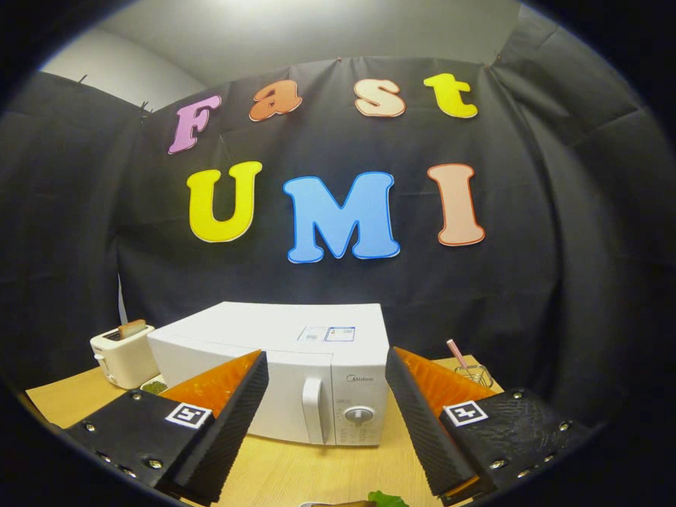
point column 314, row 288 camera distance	75.1 centimeters
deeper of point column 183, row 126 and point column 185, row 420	point column 183, row 126
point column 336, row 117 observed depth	74.9 centimeters
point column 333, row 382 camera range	27.4 centimeters
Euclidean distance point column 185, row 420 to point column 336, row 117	92.2 centimeters
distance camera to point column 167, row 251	81.0 centimeters
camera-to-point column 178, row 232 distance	80.8 centimeters
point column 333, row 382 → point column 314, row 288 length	48.5 centimeters
